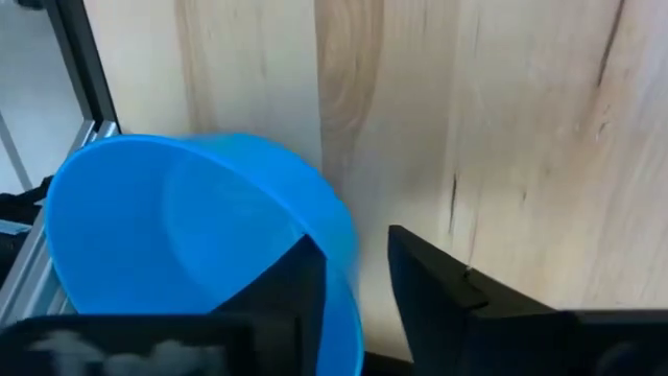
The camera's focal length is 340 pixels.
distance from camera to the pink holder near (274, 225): can't see any pink holder
